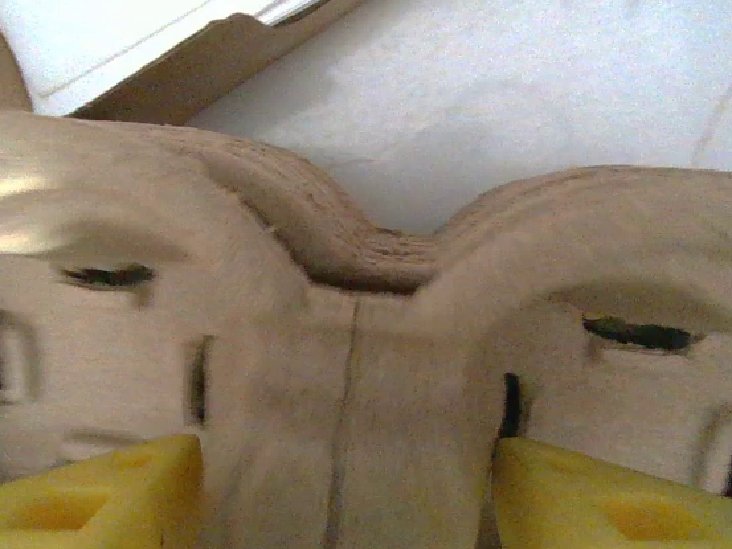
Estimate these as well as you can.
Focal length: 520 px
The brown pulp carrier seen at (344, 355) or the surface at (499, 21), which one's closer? brown pulp carrier seen at (344, 355)
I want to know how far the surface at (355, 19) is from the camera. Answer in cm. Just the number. 14.9
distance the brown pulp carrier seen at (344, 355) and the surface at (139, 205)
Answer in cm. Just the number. 3.9
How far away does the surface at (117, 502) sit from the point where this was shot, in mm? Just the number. 65
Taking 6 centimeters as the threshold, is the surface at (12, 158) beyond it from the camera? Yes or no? yes
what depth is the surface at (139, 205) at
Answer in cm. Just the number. 7.7
